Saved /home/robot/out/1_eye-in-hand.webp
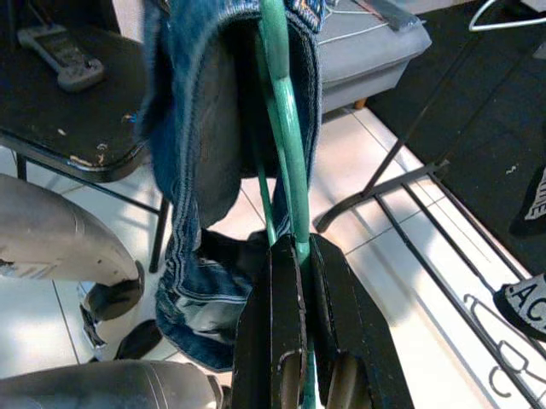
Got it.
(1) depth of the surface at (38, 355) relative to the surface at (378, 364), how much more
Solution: 66.2 cm
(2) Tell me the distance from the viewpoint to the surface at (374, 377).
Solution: 6.1 cm
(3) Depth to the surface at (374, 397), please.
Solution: 6.0 cm
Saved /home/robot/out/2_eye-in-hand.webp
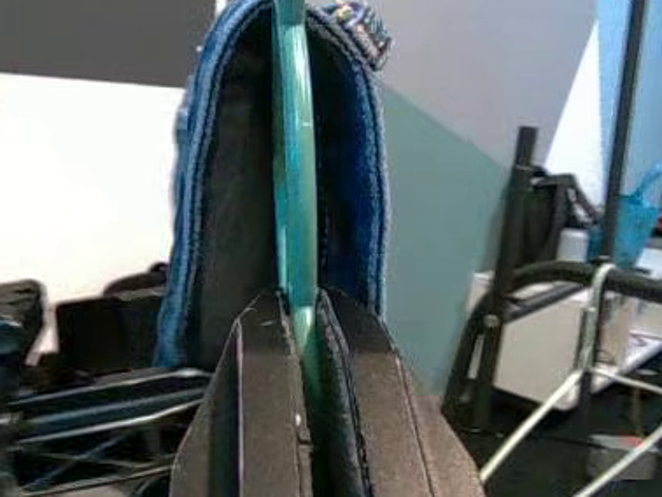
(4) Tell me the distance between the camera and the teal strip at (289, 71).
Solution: 9.7 cm
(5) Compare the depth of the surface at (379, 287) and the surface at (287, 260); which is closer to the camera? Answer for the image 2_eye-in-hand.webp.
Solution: the surface at (287, 260)
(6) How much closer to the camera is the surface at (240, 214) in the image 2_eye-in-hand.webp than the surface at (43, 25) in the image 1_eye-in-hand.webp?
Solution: 60.0 cm
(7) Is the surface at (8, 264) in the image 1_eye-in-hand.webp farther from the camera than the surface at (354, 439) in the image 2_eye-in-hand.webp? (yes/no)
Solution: yes
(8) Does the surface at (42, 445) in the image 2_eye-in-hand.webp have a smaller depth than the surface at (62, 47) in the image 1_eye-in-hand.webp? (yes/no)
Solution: yes
